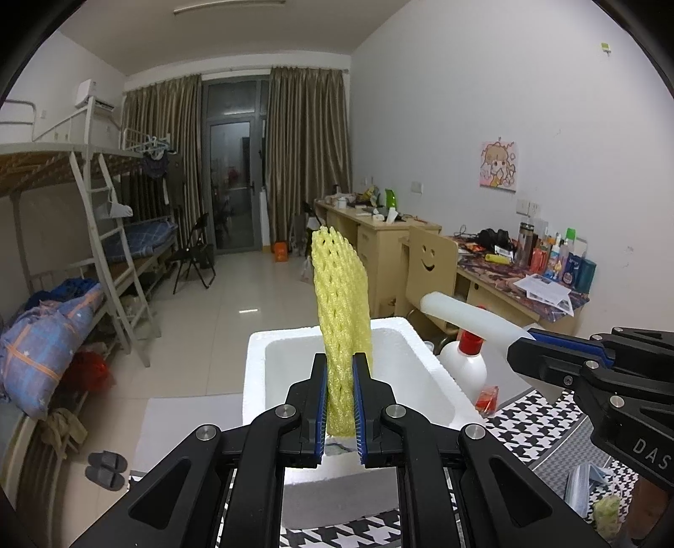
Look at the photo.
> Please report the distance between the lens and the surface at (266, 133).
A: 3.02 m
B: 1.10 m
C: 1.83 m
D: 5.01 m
A
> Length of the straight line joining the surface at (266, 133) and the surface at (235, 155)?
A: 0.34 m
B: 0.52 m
B
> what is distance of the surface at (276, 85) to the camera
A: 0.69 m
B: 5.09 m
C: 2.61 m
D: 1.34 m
C
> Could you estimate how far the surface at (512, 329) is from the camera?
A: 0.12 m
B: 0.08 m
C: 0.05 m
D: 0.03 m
A
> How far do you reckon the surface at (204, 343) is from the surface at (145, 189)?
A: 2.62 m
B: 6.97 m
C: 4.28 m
A
